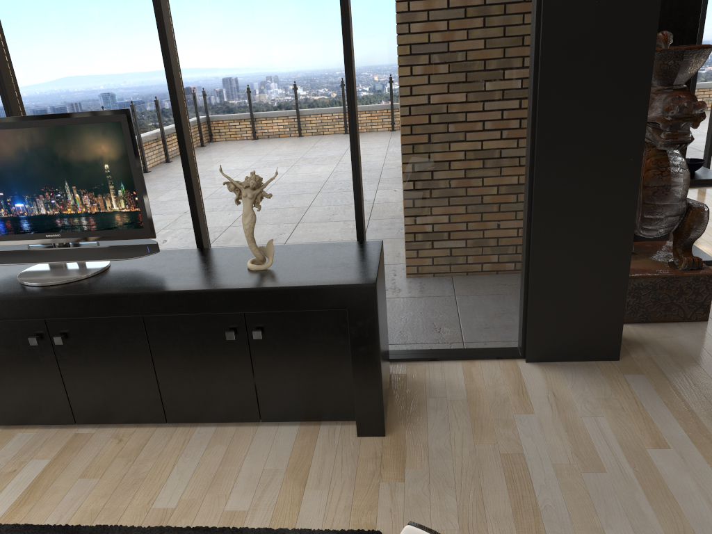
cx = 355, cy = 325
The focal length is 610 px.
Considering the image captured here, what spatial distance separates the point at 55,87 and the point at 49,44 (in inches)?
7.6

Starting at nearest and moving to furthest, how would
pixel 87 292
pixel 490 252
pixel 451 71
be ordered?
pixel 87 292 → pixel 451 71 → pixel 490 252

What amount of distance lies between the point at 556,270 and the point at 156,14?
7.43 ft

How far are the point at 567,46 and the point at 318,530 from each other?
2.28m

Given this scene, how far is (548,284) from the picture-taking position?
10.3ft

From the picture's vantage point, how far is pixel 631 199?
9.61ft

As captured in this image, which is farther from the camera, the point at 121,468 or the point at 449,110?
the point at 449,110

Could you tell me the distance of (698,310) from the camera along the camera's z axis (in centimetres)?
361

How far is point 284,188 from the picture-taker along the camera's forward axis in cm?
315

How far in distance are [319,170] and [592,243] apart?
1.40 m

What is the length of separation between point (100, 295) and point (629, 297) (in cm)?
288

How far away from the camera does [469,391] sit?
3.09 metres

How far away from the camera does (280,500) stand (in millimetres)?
2425

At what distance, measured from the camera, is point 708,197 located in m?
6.30

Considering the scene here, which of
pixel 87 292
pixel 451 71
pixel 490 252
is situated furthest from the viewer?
pixel 490 252

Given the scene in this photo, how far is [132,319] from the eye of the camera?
274 centimetres

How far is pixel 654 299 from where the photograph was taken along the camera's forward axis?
3.60 metres

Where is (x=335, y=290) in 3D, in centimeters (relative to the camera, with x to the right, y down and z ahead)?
(-8, -15, 251)

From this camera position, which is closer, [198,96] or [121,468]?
[121,468]

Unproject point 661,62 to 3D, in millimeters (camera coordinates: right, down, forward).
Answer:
(1630, -1406, 3274)

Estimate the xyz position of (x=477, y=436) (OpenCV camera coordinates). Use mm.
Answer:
(540, 492, 2732)

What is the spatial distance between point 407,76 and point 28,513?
2.51 meters

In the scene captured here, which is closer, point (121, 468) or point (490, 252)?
point (121, 468)
